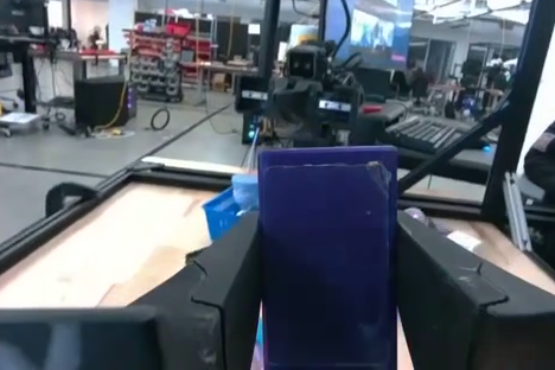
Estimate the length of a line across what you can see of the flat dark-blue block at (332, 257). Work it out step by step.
True size: about 3.2 cm
Opposite edges: (262, 257), (395, 257)
Apparent size = 395 - 262 = 133 px
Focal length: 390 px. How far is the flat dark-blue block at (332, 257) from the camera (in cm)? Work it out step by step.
Distance = focal length * true size / apparent size = 390 * 3.2 / 133 = 9.4 cm
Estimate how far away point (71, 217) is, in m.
0.575
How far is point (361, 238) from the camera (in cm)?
9.0
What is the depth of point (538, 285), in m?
0.547
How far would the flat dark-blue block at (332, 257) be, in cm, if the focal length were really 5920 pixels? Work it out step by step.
Distance = focal length * true size / apparent size = 5920 * 3.2 / 133 = 142.4 cm
